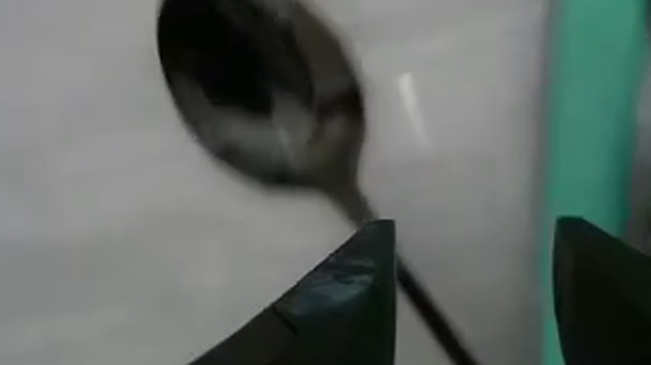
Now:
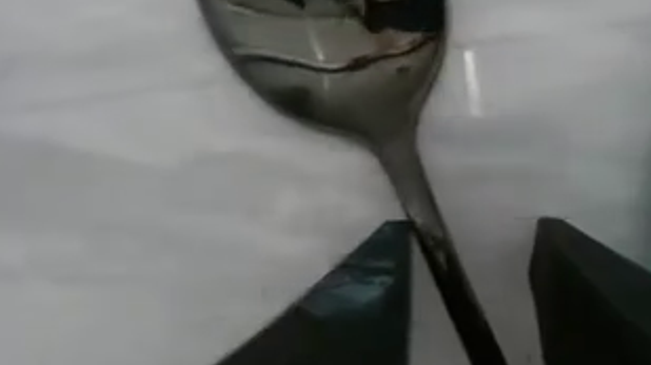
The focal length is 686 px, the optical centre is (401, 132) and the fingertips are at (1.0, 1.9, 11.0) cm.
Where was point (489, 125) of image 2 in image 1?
[413, 164]
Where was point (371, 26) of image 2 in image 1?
[320, 117]
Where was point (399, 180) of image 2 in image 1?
[357, 204]
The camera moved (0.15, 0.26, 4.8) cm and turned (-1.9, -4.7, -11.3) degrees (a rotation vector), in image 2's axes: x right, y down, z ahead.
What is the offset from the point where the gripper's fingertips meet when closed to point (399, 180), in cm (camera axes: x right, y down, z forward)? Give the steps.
Match in image 1: (357, 204)
Lens distortion: small
Without the rotation = (357, 204) rotated by (1.9, 4.7, 11.3) degrees = (402, 177)
Disparity in x = 402 - 399 = 3 px, too small to triangulate
Depth ≈ 10.5 cm
Right of the camera = (x - centre x) * depth / focal length = (399 - 401) * 10.5 / 686 = 0.0 cm
Down from the camera = (y - centre y) * depth / focal length = (180 - 132) * 10.5 / 686 = 0.7 cm
From the fingertips = (right, down, depth) - fingertips = (0.0, 0.7, 10.5) - (1.0, 1.9, 11.0) = (-1.0, -1.2, -0.5) cm
Between the fingers? maybe
